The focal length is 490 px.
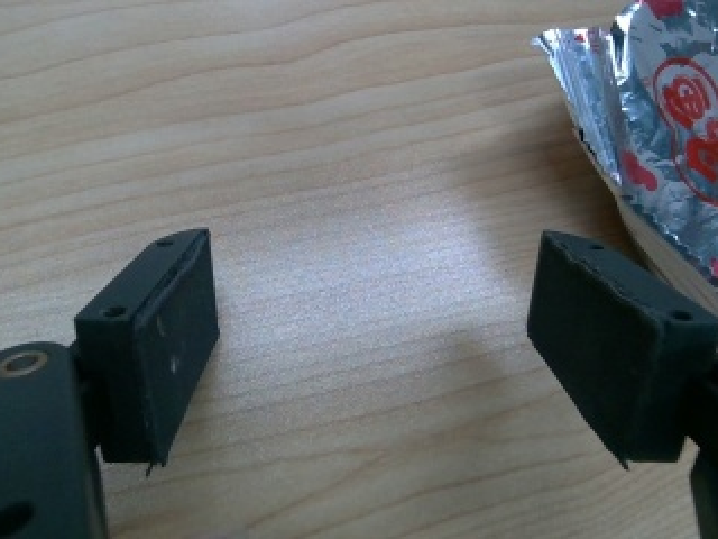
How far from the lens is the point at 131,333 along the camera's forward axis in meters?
0.065

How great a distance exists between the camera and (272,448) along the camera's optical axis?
102mm

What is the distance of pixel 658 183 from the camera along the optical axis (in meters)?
0.141

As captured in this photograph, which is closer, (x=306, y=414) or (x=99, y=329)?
(x=99, y=329)

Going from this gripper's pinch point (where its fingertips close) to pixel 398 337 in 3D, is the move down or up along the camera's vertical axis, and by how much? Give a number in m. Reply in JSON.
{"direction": "down", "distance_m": 0.021}

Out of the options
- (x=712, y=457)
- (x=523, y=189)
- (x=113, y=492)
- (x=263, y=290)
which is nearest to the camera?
(x=712, y=457)

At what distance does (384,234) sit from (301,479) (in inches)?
2.40

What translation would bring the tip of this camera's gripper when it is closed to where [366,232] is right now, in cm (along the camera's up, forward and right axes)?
(0.5, 1.7, 0.1)

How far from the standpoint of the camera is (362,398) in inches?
4.30

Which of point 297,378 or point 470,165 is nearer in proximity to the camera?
point 297,378

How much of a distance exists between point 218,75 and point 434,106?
0.063 metres

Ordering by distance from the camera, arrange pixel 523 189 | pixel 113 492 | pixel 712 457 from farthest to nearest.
pixel 523 189 → pixel 113 492 → pixel 712 457

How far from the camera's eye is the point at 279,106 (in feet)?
0.444

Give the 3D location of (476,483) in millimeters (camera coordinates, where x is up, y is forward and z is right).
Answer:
(-46, 105, 25)

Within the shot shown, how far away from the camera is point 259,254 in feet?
0.386

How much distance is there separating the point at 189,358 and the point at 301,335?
1.28 inches

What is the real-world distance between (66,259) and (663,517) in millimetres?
146

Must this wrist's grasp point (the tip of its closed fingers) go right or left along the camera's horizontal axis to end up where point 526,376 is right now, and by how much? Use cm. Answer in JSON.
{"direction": "right", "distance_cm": 3.9}

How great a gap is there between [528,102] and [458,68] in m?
0.024

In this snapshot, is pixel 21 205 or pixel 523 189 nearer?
pixel 21 205

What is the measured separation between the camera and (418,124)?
141 millimetres

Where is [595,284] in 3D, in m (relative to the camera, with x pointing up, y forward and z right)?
(-0.002, 0.074, 0.035)

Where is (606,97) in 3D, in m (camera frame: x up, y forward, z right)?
(0.044, 0.126, 0.063)

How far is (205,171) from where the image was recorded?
0.124 metres

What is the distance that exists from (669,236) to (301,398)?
0.298ft

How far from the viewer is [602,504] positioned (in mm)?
107

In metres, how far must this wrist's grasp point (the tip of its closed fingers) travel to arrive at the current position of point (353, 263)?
0.014
